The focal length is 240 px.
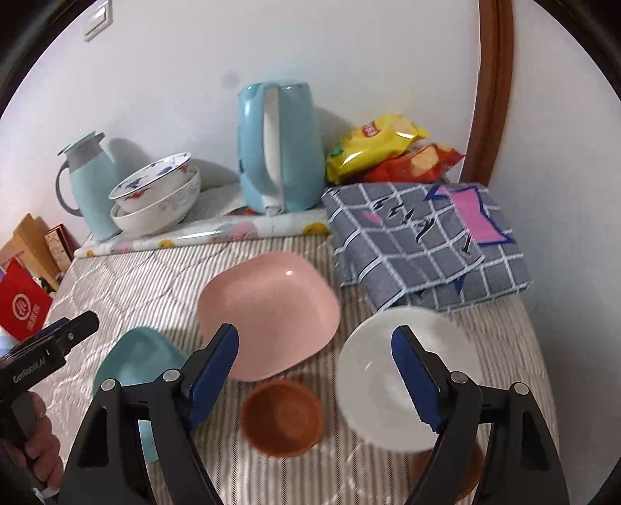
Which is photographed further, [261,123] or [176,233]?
[176,233]

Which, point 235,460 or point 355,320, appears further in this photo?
point 355,320

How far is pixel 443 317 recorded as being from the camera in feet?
0.60

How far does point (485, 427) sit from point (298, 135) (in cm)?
42.1

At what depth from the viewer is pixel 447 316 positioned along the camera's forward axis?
0.807 feet

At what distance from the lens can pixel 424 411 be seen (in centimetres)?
6.7

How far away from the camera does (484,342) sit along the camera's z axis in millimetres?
219

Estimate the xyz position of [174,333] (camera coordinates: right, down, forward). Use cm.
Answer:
(-17.3, 8.5, 25.0)

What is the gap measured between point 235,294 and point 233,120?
33.7 centimetres

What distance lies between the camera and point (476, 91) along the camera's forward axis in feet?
1.05

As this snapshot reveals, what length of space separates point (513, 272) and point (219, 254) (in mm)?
411

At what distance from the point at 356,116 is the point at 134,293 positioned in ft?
1.64

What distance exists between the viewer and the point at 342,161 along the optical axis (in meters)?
0.36

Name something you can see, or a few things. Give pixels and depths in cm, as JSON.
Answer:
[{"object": "pink square plate", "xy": [268, 311], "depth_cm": 26.8}, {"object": "white bowl", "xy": [388, 377], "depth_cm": 19.2}, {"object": "small brown bowl", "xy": [281, 418], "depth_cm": 18.4}, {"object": "folded checked cloth", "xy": [427, 241], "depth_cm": 27.3}]

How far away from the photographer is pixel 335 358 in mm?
227

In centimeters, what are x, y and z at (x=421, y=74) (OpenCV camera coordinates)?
(20.5, -36.6, 31.7)

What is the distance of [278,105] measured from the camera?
0.26 m
